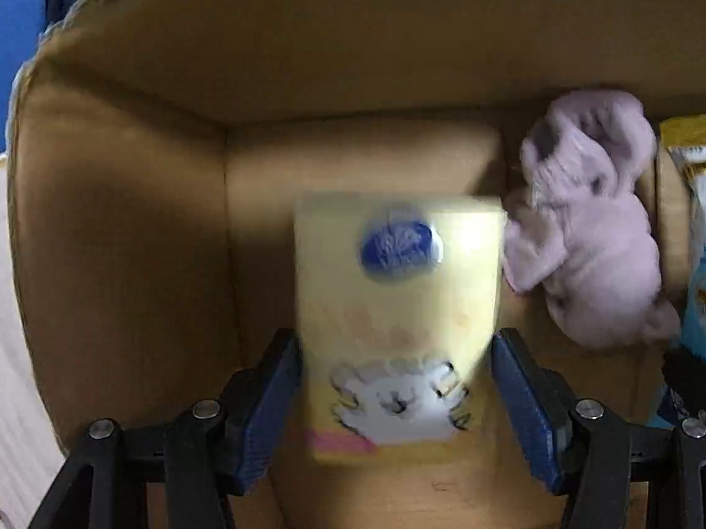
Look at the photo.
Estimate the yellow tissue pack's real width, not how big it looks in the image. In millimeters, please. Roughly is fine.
56 millimetres
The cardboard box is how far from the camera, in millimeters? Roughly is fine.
80 millimetres
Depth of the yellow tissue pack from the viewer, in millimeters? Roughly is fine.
101 millimetres
